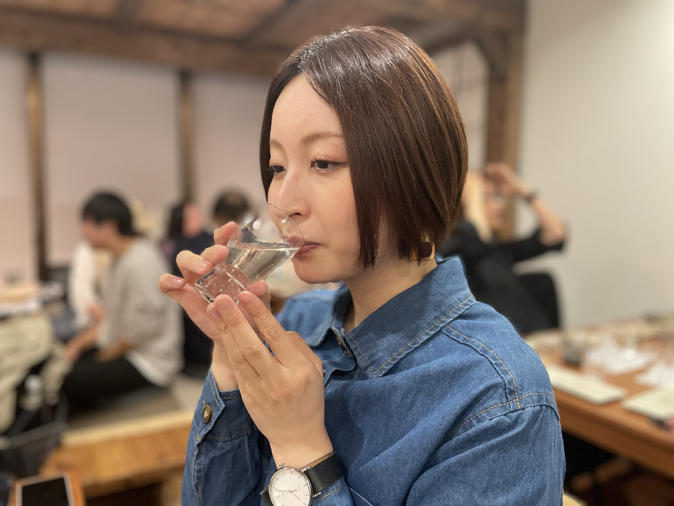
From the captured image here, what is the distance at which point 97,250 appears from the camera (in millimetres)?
3404

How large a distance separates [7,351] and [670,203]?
3631mm

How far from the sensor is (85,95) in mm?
5078

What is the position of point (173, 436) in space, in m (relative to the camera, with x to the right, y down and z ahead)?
(-0.63, 0.70, 1.85)

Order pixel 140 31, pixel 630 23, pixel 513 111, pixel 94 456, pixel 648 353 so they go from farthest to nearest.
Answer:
pixel 140 31
pixel 513 111
pixel 630 23
pixel 648 353
pixel 94 456

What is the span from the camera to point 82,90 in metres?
5.07

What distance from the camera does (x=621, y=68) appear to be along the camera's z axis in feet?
10.1

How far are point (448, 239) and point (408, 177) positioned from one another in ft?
5.67

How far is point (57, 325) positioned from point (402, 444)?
437 cm

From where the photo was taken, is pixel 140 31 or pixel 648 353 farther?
pixel 140 31

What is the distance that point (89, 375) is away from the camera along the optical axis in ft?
9.37

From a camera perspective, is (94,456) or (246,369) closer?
(246,369)

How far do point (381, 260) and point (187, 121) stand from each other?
5299 mm

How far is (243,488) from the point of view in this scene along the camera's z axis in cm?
80

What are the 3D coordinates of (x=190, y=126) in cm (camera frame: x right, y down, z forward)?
(-168, -145, 553)

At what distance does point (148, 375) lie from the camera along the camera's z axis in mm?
3105

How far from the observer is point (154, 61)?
5.05 metres

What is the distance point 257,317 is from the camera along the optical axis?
0.60 m

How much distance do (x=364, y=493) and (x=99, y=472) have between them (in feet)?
4.31

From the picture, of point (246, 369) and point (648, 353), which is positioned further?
point (648, 353)

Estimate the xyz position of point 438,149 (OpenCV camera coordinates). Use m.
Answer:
(0.14, -0.15, 0.67)

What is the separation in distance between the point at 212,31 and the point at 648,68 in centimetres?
407

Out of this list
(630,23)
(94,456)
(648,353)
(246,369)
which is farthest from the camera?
(630,23)
